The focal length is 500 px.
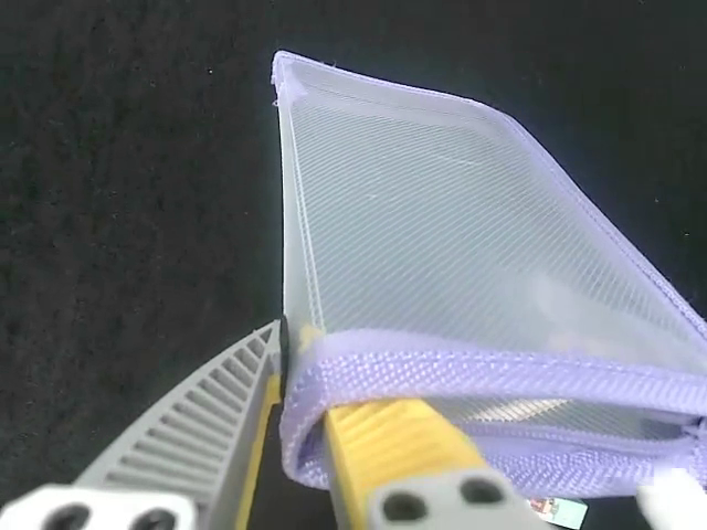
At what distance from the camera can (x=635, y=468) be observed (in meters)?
0.134

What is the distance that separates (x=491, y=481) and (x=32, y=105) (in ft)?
0.905

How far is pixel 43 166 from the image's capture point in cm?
25.8

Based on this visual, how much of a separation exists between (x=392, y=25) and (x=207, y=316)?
190 millimetres

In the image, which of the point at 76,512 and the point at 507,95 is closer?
the point at 76,512

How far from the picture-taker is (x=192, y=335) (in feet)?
0.895

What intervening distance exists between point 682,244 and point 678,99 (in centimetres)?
8.9

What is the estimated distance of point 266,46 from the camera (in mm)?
271

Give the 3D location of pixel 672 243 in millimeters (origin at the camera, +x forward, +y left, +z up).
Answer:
(313, -206, 9)

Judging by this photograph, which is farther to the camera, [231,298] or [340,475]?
[231,298]

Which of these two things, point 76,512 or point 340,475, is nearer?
point 76,512

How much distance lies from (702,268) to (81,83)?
378 millimetres

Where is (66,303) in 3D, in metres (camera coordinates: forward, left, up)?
(0.262, 0.142, -0.023)

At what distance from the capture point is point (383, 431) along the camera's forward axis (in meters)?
0.096

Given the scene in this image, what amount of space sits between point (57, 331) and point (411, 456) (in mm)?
236

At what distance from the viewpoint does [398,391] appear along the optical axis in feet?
0.345

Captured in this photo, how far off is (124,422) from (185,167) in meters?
0.140

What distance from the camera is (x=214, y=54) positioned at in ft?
0.877

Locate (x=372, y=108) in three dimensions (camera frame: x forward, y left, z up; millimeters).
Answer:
(259, -16, 77)

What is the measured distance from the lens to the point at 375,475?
0.086m

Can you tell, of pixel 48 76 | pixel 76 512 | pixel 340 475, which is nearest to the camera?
pixel 76 512

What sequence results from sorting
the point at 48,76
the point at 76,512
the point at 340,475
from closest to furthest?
1. the point at 76,512
2. the point at 340,475
3. the point at 48,76

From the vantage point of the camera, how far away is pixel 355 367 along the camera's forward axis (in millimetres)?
105
